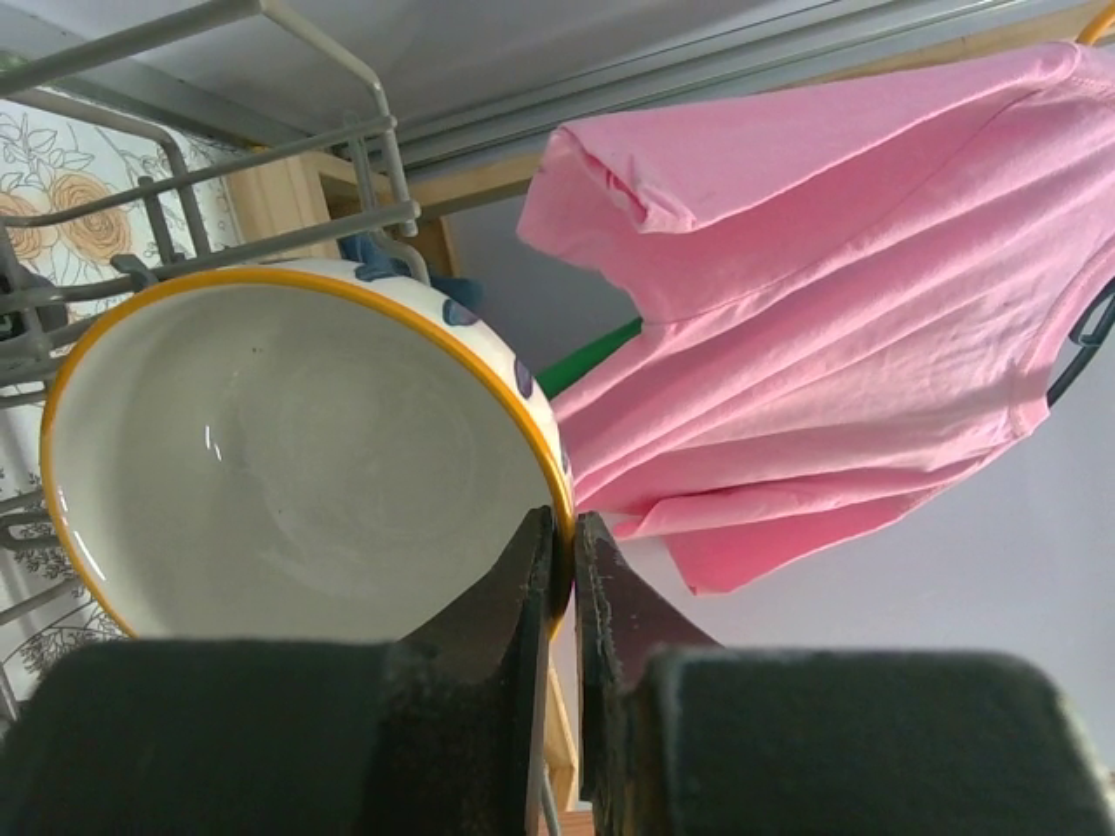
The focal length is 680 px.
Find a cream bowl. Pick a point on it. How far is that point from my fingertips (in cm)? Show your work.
Where the fingertips would meet: pixel (560, 511), depth ≈ 14.9 cm
Cream bowl: pixel (291, 451), depth ≈ 17.0 cm
Forward = object depth - fingertip depth = 17.0 - 14.9 = 2.1 cm
Right of the fingertips ≈ -6.7 cm
Down from the fingertips ≈ -1.2 cm
Total distance = sqrt(forward^2 + right^2 + down^2) = sqrt(2.1^2 + (-6.7)^2 + (-1.2)^2) = 7.1 cm
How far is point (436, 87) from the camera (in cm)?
48.2
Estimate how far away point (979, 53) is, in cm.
37.4
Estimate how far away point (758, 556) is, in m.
0.559
